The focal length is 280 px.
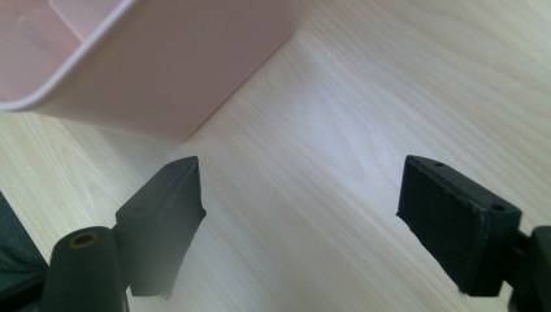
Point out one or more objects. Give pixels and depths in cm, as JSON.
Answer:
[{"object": "box wall", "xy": [161, 72], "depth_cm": 14.0}]

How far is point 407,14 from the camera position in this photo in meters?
0.208

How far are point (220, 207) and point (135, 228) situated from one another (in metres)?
0.154

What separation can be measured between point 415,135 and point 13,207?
13.34 inches

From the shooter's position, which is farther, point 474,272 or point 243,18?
point 243,18

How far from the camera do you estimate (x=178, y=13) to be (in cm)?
11.8

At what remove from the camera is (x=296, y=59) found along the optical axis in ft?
0.718

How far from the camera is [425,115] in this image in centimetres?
20.0

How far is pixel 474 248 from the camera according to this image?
2.64 inches

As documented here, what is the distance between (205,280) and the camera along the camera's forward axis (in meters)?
0.214

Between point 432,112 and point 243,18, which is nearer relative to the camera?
point 243,18

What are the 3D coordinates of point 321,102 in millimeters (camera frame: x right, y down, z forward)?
(36, -41, 213)

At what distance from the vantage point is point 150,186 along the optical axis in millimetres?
79

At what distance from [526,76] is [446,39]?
5.8 cm

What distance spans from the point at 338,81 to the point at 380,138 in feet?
0.173

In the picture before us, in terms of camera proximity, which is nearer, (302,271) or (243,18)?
(243,18)

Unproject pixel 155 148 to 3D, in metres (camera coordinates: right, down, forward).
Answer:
(-0.098, -0.007, 0.231)

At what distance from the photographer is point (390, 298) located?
0.192 m
